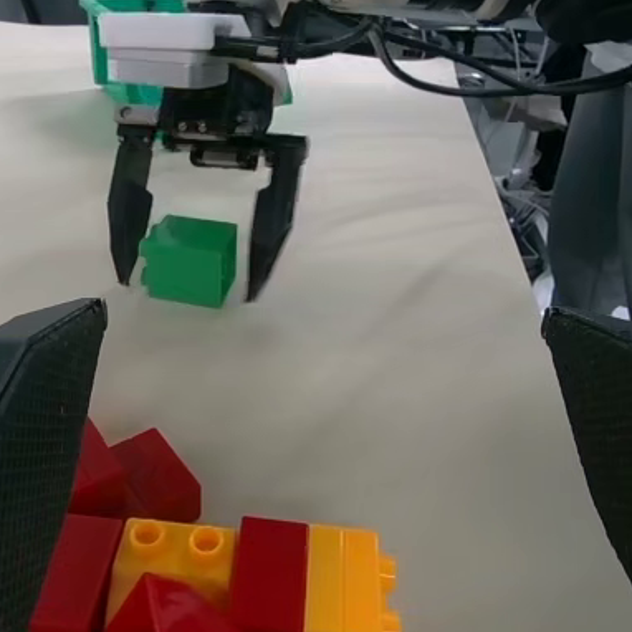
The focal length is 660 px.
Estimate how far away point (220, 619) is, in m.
0.137
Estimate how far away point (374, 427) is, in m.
0.244
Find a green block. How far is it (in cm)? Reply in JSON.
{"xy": [189, 252], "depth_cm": 29.0}
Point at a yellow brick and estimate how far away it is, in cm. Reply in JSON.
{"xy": [192, 555], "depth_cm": 15.2}
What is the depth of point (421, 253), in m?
0.361
